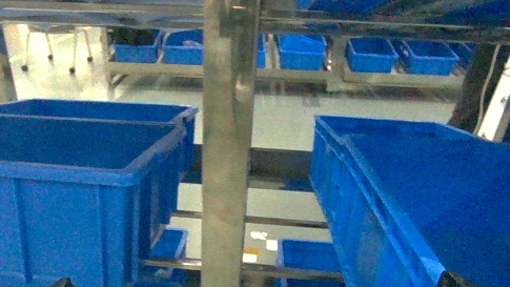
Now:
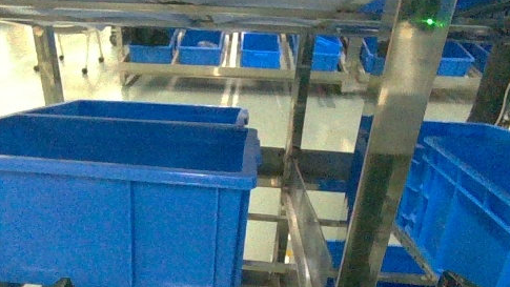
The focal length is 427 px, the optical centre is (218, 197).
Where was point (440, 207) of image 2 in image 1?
[349, 204]
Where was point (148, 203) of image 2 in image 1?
[35, 200]
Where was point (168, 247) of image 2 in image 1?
[59, 243]
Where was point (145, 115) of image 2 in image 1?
[96, 113]
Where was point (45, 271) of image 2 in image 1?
out of view
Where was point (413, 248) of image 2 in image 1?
[337, 245]
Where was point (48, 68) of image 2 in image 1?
out of view
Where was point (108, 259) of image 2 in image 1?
[2, 255]
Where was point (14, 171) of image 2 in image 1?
out of view
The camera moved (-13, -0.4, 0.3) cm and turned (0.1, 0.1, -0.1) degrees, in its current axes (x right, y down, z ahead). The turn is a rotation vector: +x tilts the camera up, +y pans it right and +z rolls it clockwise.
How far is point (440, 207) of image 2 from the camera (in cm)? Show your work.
Match in image 1: (349, 204)
Lens distortion: small
Corrected for the turn = (349, 204) rotated by (-0.1, -0.1, 0.1) degrees = (348, 205)
Parallax in x = 348 - 440 = -92 px
Pixels from centre = 348 - 218 = 130 px
Depth = (focal length * move right - pixels from centre * move ahead) / parallax = (427 * (-13) - 130 * 0.3) / (-92) = (-5551 - 39) / (-92) = -5590 / (-92) = 60.8 cm
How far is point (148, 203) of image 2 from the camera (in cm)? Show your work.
Match in image 1: (35, 200)
Lens distortion: small
Corrected for the turn = (35, 200) rotated by (-0.1, -0.1, 0.1) degrees = (34, 200)
Parallax in x = 34 - 148 = -114 px
Pixels from centre = 34 - 218 = -184 px
Depth = (focal length * move right - pixels from centre * move ahead) / parallax = (427 * (-13) - (-184) * 0.3) / (-114) = (-5551 - (-55.2)) / (-114) = -5495.8 / (-114) = 48.2 cm
